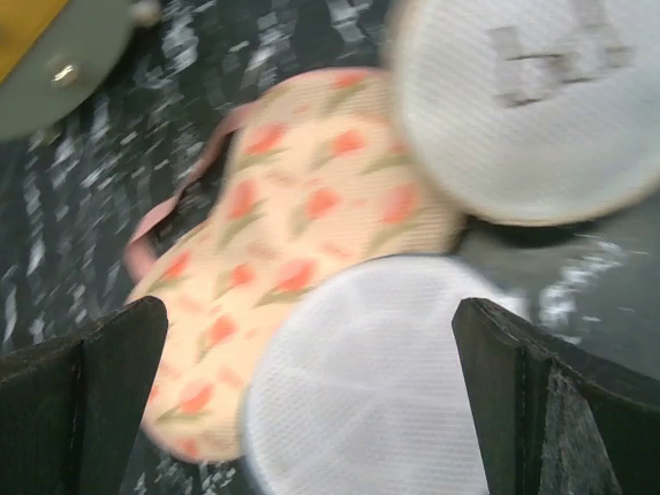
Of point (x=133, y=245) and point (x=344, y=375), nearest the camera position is point (x=344, y=375).
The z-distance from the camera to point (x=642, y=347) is 30.9 cm.
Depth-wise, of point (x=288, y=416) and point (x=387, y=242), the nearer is point (x=288, y=416).
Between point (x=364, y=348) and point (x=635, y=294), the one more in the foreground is point (x=364, y=348).
